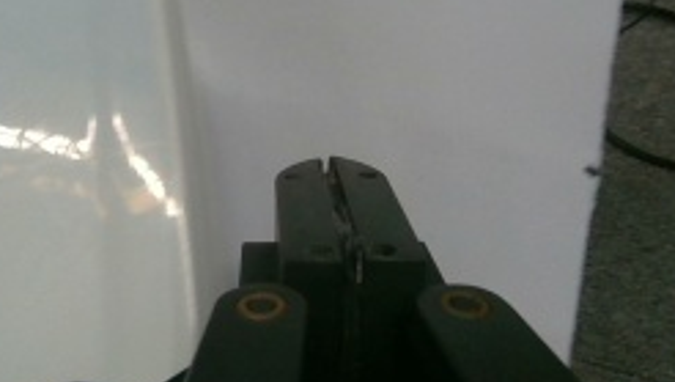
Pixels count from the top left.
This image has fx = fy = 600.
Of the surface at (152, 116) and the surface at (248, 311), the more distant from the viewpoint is the surface at (152, 116).
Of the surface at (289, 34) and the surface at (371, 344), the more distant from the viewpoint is the surface at (289, 34).
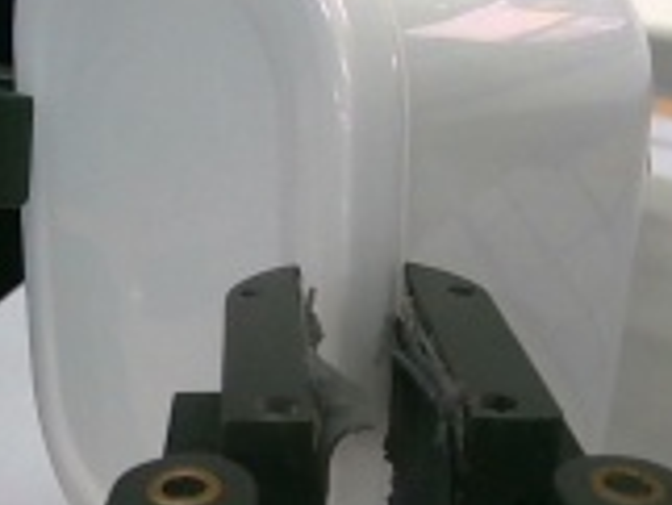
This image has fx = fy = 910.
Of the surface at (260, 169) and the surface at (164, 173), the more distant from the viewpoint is the surface at (164, 173).
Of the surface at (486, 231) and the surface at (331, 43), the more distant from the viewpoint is the surface at (486, 231).
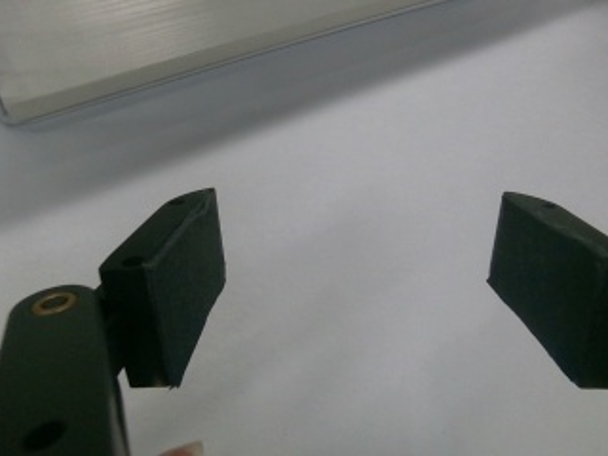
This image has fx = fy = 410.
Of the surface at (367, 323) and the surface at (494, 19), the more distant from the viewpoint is the surface at (494, 19).
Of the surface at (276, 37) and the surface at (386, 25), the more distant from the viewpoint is the surface at (386, 25).
